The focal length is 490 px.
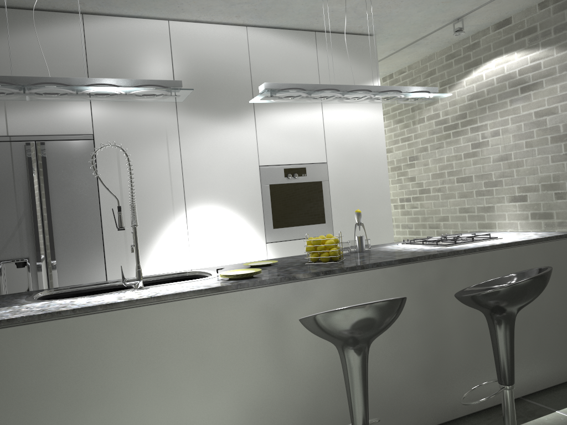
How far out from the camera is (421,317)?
275 cm

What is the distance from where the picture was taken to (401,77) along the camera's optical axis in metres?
6.37

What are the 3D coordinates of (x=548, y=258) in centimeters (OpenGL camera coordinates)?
(172, -30, -318)

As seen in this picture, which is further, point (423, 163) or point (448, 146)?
point (423, 163)

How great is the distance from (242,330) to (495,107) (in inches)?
157

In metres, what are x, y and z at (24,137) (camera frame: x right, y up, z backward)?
(-1.91, 0.55, -3.63)

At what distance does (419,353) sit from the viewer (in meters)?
2.73

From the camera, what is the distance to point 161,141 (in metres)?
4.07

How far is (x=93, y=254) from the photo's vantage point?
12.4 feet

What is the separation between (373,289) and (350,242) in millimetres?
835

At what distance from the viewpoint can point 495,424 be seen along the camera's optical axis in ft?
9.03

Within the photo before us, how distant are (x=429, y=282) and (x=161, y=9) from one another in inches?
117

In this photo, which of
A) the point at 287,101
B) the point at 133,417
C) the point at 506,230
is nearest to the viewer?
the point at 133,417

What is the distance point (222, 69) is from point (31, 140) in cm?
165

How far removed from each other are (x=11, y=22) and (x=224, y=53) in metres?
1.65

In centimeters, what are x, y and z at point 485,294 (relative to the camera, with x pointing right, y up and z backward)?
(90, -37, -220)

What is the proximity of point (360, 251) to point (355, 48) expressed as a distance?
2.50 meters

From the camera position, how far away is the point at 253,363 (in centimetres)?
234

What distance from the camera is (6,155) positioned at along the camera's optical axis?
3574 mm

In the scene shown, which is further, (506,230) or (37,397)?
(506,230)

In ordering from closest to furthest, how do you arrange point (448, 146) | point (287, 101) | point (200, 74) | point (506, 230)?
1. point (287, 101)
2. point (200, 74)
3. point (506, 230)
4. point (448, 146)

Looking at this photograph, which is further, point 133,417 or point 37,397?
point 133,417

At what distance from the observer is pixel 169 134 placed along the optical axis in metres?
4.10
